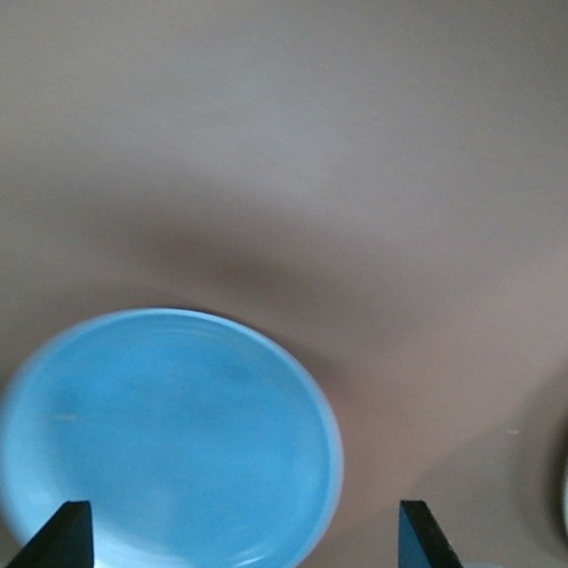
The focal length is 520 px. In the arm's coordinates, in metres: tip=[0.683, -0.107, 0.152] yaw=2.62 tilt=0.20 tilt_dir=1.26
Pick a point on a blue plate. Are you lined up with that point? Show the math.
Blue plate: pixel (170, 417)
Going straight down, the gripper lands at: (251, 352)
Offset right in the picture ≈ -0.051 m
Offset up in the picture ≈ -0.044 m
Picture right, in the arm's axes = (cos(yaw), sin(yaw)) = (cos(2.62), sin(2.62)) = (-0.867, 0.498)
Picture up, in the arm's axes = (-sin(yaw), cos(yaw)) = (-0.498, -0.867)
Move = offset right · picture right + offset up · picture up = -0.051 · (-0.867, 0.498) + (-0.044) · (-0.498, -0.867) = (0.066, 0.013) m
Target = tip + move = (0.683, -0.107) + (0.066, 0.013) = (0.749, -0.094) m
Distance to move = √(0.066² + 0.013²) = 0.067 m
Lined up (within 0.02 m)? 0.067 ≥ 0.02, so no
